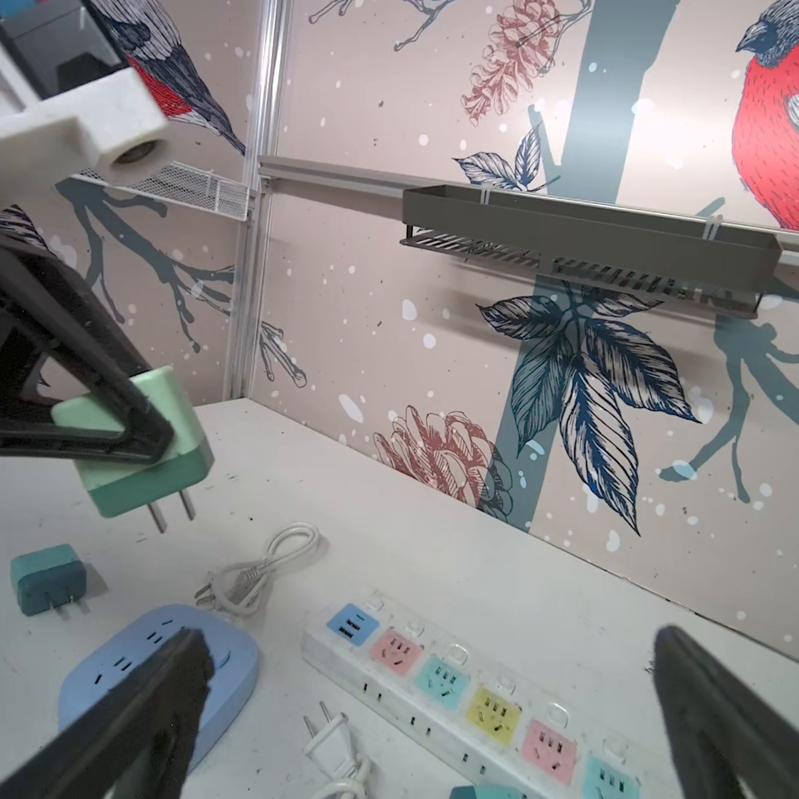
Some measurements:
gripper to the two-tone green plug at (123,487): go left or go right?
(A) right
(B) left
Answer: B
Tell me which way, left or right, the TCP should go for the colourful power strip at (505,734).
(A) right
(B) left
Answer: A
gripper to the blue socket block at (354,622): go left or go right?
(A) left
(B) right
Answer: A
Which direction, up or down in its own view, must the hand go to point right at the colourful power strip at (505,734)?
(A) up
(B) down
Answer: B
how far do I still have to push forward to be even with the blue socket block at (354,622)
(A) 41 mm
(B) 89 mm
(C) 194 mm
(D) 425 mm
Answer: C
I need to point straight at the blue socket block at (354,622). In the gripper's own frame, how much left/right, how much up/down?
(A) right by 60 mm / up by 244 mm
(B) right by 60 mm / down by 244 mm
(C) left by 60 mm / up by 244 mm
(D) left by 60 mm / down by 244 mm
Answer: D
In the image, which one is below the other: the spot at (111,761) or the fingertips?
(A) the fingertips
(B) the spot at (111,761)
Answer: B
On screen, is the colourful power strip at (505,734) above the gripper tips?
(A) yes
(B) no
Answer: B
